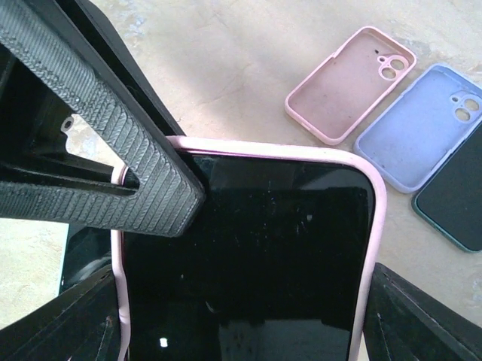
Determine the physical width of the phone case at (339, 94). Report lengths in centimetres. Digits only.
7.8
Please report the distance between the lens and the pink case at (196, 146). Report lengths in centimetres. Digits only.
7.6
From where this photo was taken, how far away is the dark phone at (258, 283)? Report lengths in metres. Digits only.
0.083
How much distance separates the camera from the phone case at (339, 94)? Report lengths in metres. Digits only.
0.327
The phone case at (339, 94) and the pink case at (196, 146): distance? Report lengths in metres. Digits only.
0.292
